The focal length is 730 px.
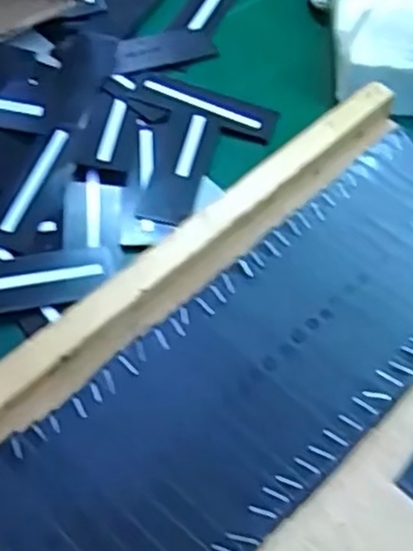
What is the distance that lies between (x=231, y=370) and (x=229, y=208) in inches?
2.91

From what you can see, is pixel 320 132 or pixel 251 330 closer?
pixel 251 330

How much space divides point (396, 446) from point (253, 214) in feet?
0.391

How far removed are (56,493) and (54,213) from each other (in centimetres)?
18.3

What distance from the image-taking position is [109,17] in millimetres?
512

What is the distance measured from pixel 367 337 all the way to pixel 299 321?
0.029 meters

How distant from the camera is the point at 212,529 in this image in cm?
25.7

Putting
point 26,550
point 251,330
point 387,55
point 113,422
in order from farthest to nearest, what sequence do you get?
point 387,55, point 251,330, point 113,422, point 26,550

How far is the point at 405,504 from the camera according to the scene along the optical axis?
26.8 cm

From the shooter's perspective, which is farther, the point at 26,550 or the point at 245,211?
the point at 245,211

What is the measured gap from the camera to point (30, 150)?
0.423 m

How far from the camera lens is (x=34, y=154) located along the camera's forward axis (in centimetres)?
42.0

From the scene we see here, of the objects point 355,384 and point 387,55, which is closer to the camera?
point 355,384

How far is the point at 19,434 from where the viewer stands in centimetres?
27.6

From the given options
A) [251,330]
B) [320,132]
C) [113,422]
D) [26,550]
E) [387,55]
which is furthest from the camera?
[387,55]

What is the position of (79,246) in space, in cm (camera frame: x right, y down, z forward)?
(-6.7, -1.5, 38.9)

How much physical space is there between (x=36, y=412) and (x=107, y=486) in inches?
1.64

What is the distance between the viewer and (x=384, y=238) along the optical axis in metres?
0.334

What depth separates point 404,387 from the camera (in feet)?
0.960

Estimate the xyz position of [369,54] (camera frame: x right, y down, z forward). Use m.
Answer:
(0.099, -0.133, 0.441)

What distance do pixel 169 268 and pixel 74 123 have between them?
0.168 meters

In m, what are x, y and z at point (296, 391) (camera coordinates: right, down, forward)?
(0.036, 0.046, 0.289)

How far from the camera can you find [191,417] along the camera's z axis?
282 mm
